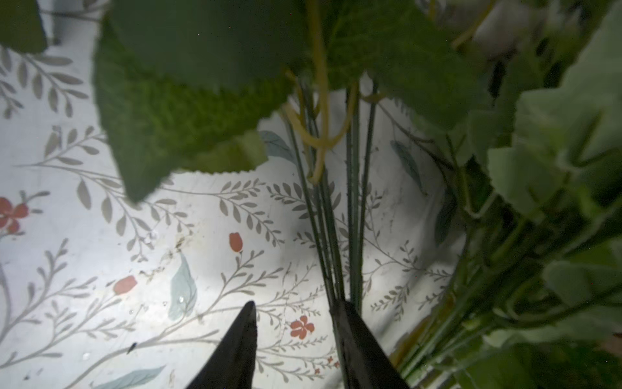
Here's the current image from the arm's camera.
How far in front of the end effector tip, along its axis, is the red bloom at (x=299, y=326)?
0.019 meters

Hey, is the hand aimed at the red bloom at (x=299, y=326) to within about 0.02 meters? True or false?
false

